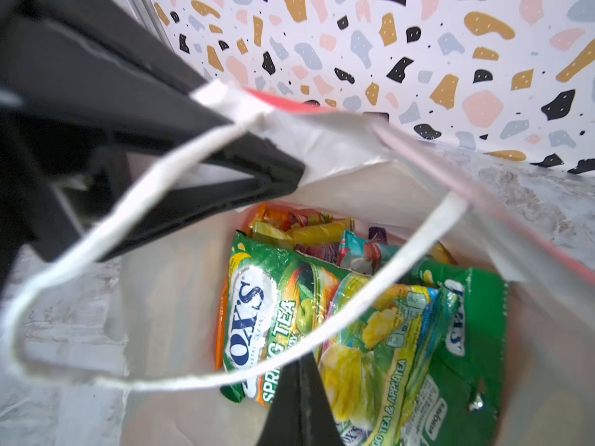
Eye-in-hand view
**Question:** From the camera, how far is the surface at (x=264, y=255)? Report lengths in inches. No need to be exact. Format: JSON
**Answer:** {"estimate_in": 7}

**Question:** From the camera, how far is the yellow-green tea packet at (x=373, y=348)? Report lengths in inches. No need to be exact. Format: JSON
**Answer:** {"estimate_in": 6}

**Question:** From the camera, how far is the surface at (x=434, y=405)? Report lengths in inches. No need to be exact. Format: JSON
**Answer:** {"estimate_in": 6}

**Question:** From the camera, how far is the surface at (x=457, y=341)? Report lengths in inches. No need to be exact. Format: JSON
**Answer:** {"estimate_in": 6}

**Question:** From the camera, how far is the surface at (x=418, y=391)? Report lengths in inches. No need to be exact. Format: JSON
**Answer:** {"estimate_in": 6}

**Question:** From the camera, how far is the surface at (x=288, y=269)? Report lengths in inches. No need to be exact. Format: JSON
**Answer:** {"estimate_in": 7}

